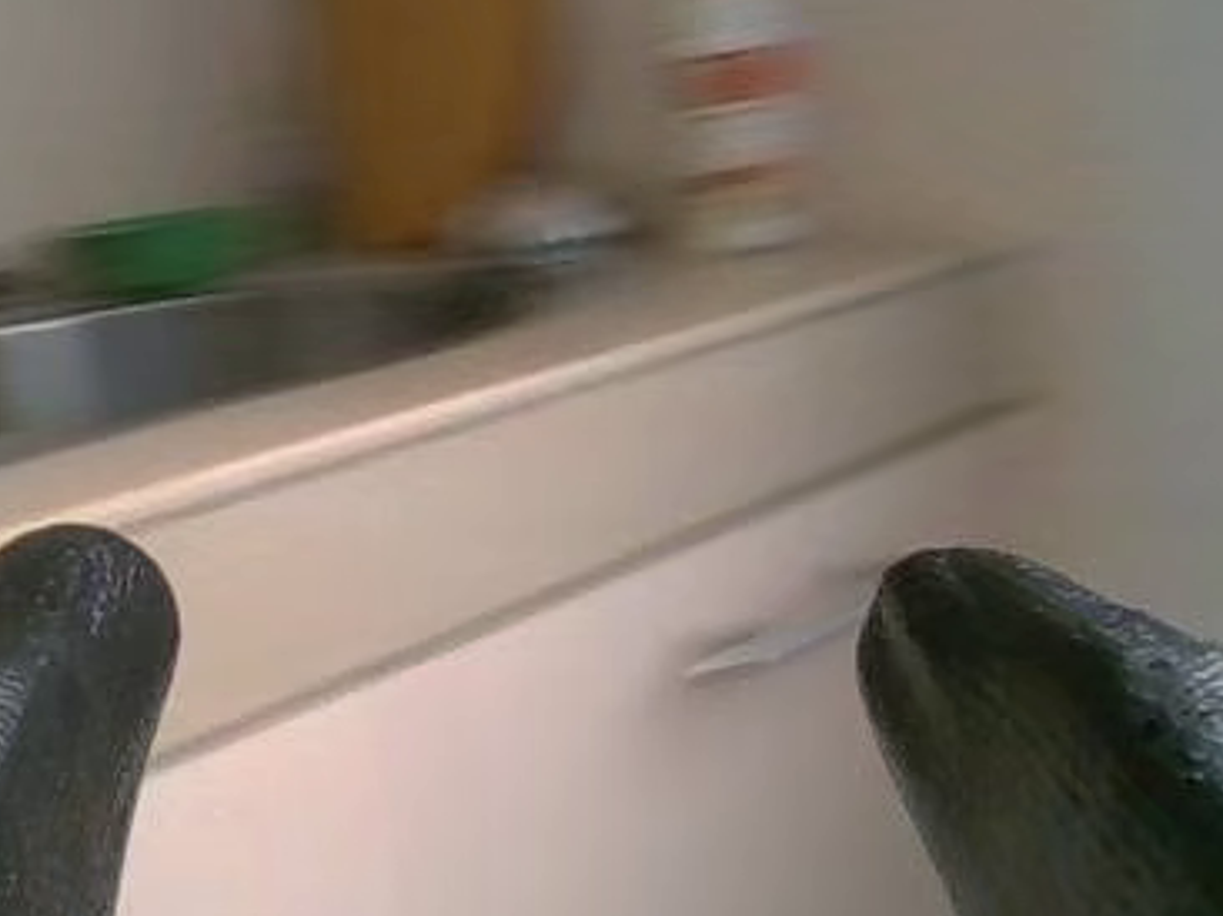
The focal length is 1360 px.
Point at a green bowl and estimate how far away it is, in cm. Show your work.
Pixel: (172, 252)
Edges: (160, 214), (171, 297)
Size in the image = sqrt((171 - 160)**2 + (297 - 214)**2) = 84 px
Actual size ~ 5.5 cm
Distance = focal length * actual size / size in the image = 1360 * 5.5 / 84 = 89.0 cm
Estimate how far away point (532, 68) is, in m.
0.89
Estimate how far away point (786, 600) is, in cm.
60.1
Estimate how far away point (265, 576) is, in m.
0.43
